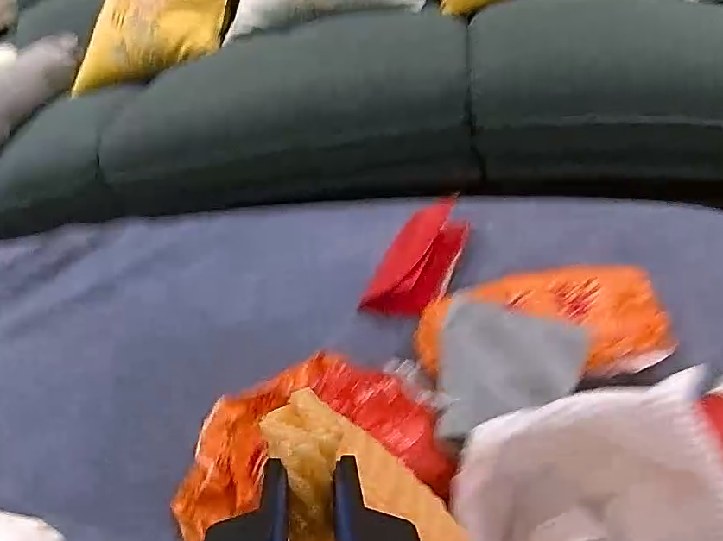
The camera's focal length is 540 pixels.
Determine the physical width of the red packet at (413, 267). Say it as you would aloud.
five centimetres
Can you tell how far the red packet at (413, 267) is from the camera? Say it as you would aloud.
thirty-two centimetres
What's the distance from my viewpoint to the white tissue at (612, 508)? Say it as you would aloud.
seventeen centimetres
